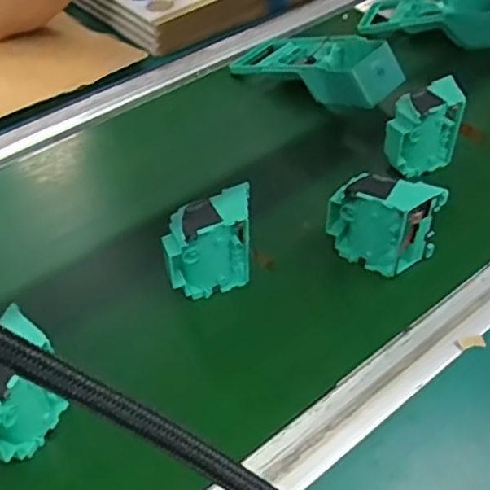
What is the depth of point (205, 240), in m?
0.488
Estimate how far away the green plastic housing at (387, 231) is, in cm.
51.5
